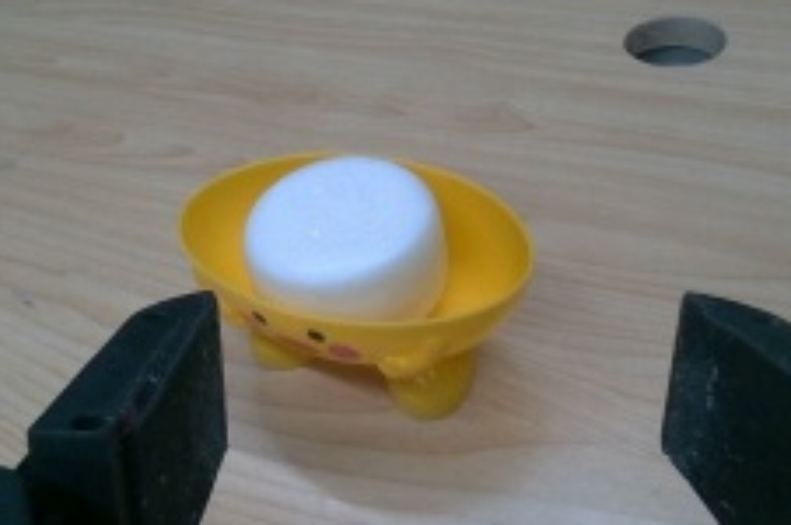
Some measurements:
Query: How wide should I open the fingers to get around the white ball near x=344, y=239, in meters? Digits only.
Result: 0.062
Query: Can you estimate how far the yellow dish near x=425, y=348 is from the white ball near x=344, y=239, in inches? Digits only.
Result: 1.7
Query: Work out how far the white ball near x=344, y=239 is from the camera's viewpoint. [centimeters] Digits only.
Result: 23.4
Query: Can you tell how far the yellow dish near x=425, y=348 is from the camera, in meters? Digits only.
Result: 0.223
